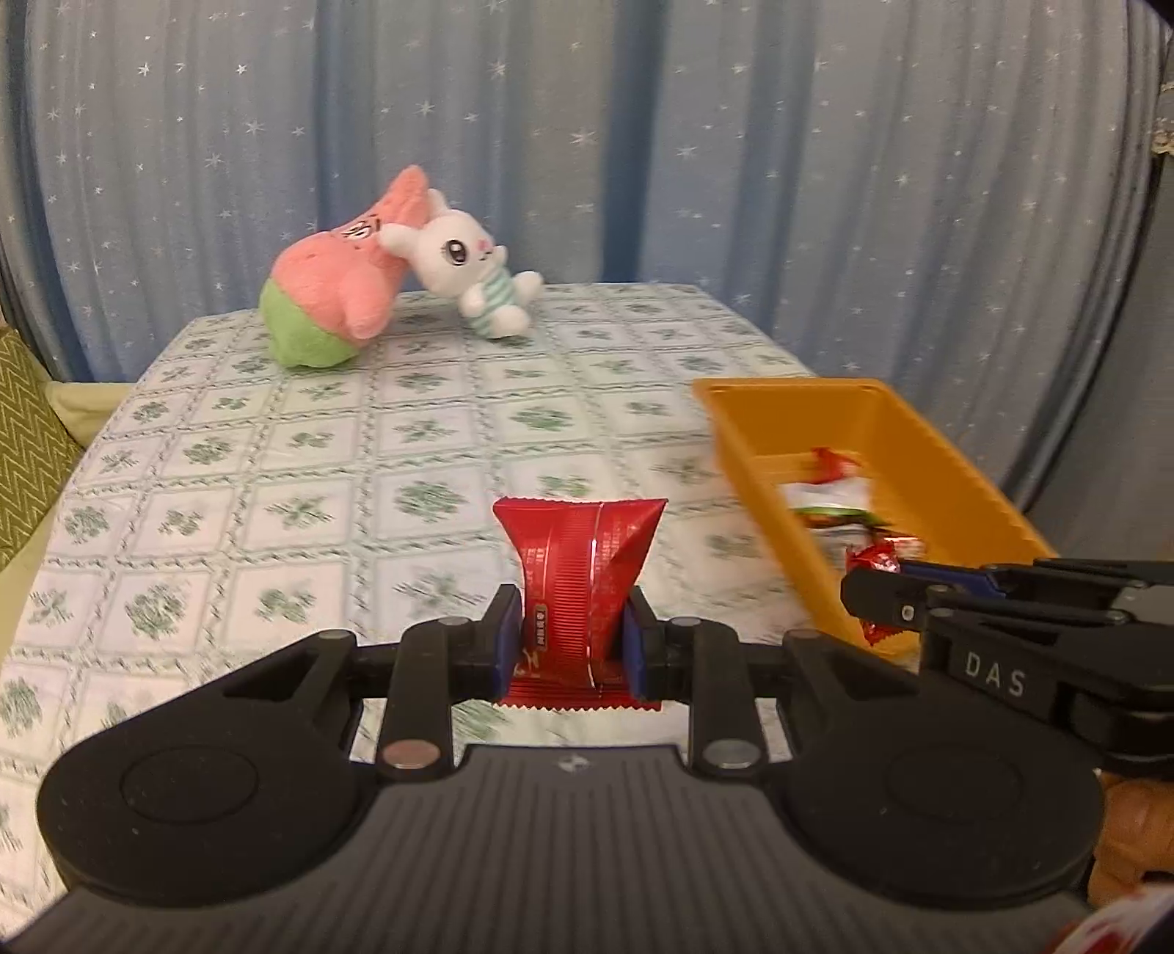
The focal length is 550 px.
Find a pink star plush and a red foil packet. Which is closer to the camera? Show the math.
Pink star plush: at (330, 293), depth: about 47.3 cm
Red foil packet: at (580, 565), depth: about 13.7 cm
Compare the depths: 13.7 < 47.3
Closer: red foil packet
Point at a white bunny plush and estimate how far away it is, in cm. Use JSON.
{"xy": [469, 271], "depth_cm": 54.9}
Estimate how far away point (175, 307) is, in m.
0.852
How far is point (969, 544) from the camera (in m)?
0.348
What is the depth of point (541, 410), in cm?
49.1
